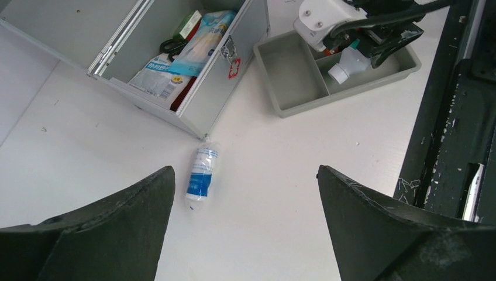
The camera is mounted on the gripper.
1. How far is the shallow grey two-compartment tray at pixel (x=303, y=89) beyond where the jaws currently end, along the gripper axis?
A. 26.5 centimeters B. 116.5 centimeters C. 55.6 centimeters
A. 26.5 centimeters
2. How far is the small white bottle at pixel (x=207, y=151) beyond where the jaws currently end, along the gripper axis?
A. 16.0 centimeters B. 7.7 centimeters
A. 16.0 centimeters
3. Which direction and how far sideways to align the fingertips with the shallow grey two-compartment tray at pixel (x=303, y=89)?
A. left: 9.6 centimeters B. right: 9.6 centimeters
B. right: 9.6 centimeters
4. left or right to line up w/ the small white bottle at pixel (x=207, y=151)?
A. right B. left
B. left
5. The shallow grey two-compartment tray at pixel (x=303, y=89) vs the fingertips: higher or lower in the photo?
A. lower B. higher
B. higher
